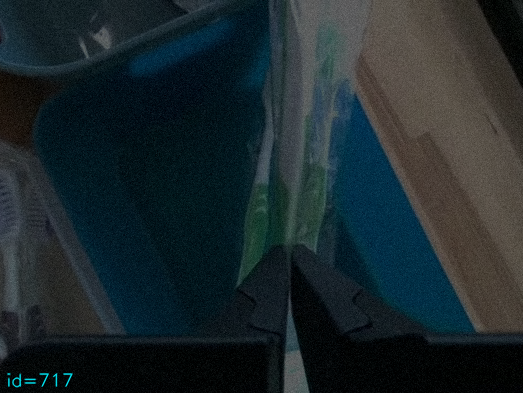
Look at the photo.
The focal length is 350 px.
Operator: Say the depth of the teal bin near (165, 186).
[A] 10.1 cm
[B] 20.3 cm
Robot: [B] 20.3 cm
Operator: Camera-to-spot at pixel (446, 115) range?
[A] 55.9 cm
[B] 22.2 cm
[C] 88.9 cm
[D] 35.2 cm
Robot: [B] 22.2 cm
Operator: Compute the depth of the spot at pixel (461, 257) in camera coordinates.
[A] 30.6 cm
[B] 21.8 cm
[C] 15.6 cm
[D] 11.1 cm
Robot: [B] 21.8 cm
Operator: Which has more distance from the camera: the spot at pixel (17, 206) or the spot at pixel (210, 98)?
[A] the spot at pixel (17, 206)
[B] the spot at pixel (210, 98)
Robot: [B] the spot at pixel (210, 98)
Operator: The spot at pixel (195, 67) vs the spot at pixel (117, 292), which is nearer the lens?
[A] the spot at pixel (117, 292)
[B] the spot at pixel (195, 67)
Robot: [A] the spot at pixel (117, 292)
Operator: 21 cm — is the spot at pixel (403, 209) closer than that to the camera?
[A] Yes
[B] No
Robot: [A] Yes
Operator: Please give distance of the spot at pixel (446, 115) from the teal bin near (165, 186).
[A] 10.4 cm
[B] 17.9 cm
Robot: [B] 17.9 cm
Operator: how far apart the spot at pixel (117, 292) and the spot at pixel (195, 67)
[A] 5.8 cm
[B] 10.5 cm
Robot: [B] 10.5 cm
